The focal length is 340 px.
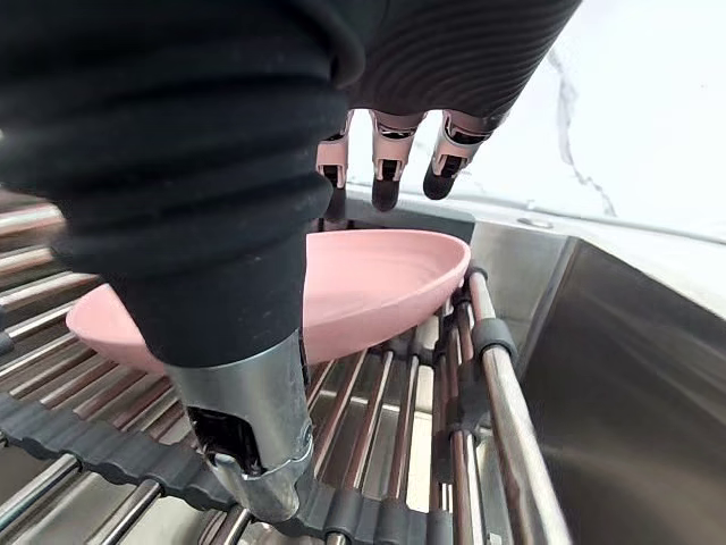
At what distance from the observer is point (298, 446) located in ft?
0.24

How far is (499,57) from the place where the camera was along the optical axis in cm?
6.5

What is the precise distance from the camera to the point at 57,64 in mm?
35

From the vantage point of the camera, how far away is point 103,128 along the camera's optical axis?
0.04m

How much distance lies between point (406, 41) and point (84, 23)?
0.05 metres

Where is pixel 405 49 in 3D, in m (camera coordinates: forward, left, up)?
(0.065, -0.010, 0.045)

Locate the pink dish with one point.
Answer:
[374, 285]

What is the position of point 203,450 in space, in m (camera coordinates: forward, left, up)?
(0.069, 0.030, -0.033)

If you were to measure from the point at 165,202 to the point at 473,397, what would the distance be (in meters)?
0.09

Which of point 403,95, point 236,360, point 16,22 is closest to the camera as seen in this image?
point 16,22

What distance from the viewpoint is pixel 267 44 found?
41 millimetres

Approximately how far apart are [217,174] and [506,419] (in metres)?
0.07

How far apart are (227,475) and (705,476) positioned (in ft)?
0.58

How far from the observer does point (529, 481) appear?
0.171 ft

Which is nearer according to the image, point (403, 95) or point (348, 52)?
point (348, 52)

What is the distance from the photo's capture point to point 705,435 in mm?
135

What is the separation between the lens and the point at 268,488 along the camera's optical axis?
7.3 centimetres

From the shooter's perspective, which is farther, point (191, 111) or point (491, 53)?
point (491, 53)
